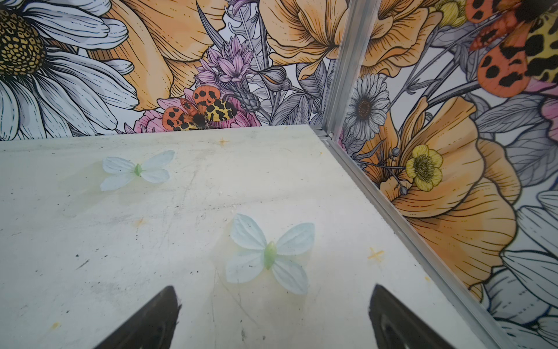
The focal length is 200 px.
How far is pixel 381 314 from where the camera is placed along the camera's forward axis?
0.269 feet

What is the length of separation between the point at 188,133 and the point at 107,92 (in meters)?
0.15

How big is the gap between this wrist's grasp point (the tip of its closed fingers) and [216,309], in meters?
0.11

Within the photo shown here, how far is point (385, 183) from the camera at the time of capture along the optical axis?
1.214 feet

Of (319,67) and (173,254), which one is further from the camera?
(319,67)

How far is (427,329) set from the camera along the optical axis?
0.06 meters

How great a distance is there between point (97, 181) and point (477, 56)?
0.51m

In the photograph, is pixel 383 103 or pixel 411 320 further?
pixel 383 103

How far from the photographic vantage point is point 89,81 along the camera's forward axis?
0.34m

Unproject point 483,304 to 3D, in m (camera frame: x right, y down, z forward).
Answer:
(0.262, 0.138, 0.242)

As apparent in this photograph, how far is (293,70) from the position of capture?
412mm

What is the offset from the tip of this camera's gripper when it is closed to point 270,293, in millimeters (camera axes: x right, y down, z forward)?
(-2, 48, 95)

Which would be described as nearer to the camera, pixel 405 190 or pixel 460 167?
pixel 460 167

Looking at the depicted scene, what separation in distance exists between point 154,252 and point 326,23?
455 millimetres

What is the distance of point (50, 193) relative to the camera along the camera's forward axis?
0.844 ft

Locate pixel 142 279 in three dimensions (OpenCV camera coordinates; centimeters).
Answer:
(-12.7, 8.7, 19.0)

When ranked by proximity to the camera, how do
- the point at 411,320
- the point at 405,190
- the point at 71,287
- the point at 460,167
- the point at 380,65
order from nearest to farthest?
the point at 411,320, the point at 71,287, the point at 460,167, the point at 405,190, the point at 380,65

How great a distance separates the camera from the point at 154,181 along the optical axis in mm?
287

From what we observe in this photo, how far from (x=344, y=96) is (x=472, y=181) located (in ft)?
0.94

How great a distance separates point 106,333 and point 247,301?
11.5cm

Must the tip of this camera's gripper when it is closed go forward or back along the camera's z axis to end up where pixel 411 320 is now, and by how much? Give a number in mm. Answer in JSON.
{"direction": "back", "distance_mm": 26}

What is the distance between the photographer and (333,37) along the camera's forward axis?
39.2 centimetres

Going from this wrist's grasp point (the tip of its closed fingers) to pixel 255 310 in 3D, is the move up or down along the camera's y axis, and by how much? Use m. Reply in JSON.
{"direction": "down", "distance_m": 0.057}

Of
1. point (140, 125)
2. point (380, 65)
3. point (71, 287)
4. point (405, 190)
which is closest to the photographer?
point (71, 287)

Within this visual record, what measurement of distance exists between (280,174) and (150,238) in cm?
19.5

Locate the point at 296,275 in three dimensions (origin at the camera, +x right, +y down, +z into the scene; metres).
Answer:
(0.023, 0.089, 0.204)

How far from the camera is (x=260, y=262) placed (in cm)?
21.2
